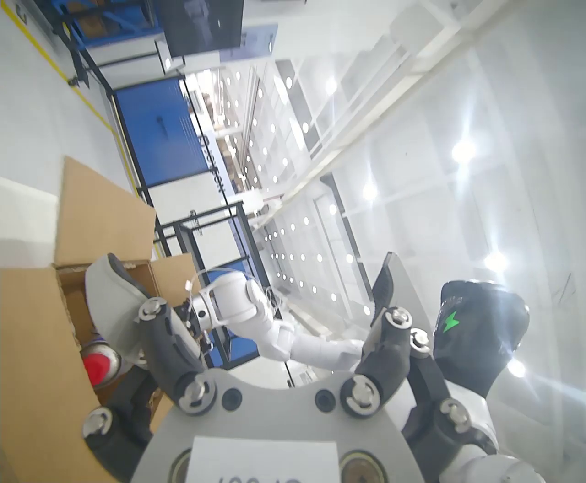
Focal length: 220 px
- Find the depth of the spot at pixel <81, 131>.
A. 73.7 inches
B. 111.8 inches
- A
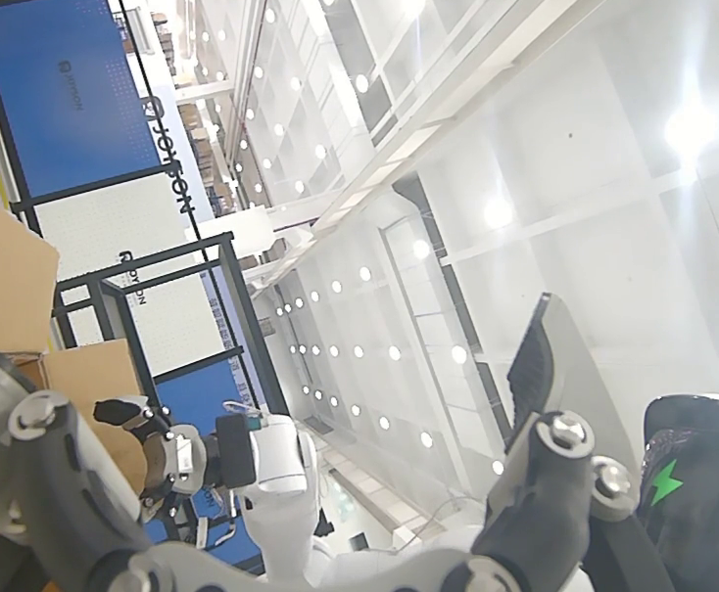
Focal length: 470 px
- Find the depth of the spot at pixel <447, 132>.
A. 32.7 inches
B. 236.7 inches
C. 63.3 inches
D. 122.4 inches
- B
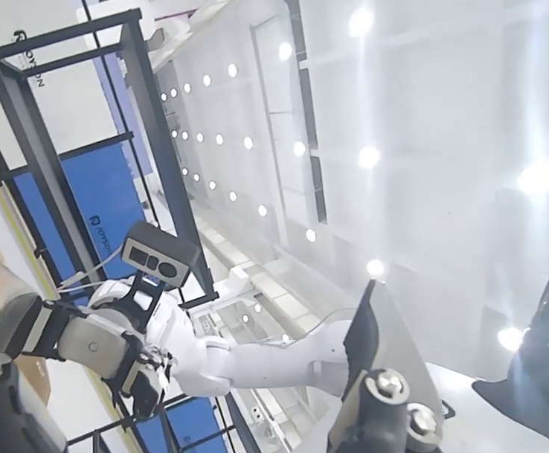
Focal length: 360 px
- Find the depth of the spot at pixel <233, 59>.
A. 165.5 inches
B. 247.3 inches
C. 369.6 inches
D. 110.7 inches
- B
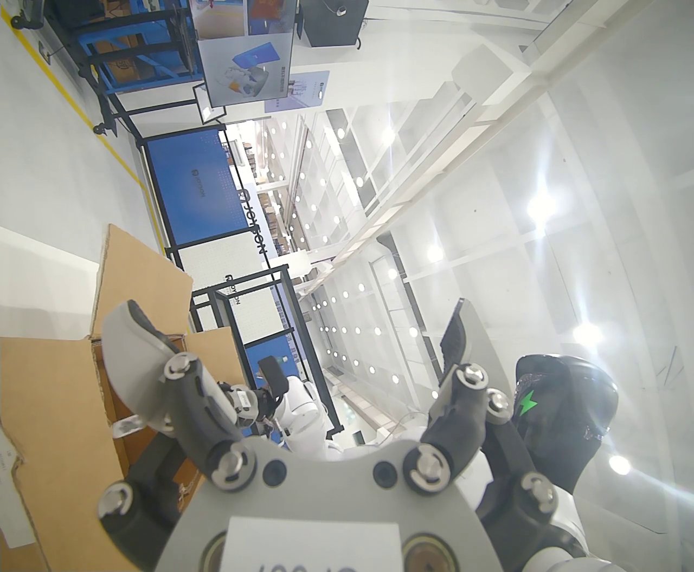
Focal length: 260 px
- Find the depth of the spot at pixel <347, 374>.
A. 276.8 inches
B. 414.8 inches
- A
